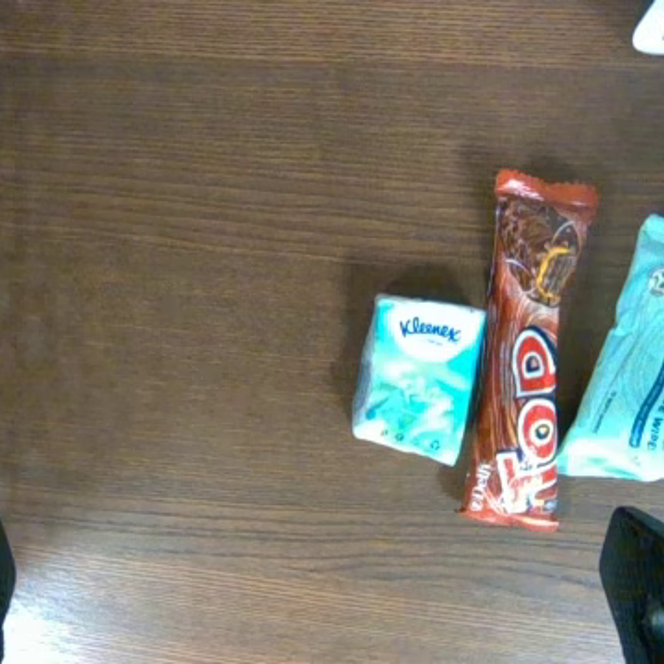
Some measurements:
**open gripper how much for the small light-blue tissue packet seen at (417, 371)? Answer in inches. Round it.**
I'd put it at 2 in.

